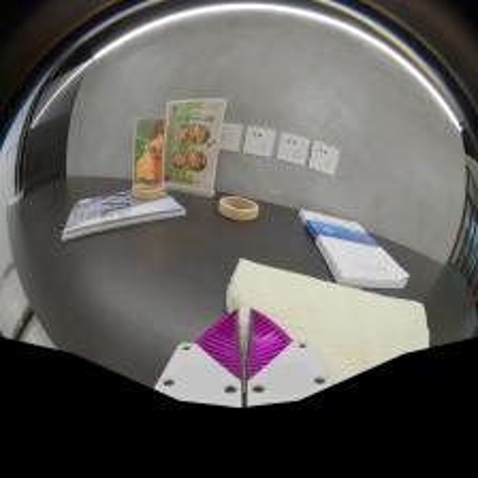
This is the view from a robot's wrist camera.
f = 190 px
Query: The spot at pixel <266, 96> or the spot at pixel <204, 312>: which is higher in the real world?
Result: It's the spot at pixel <266, 96>.
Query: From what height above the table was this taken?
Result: It's 0.176 m up.
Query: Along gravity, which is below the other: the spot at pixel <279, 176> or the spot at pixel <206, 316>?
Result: It's the spot at pixel <206, 316>.
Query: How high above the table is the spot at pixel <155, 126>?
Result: Its height is 0.209 m.
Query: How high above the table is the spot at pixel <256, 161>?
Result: It's 0.128 m up.
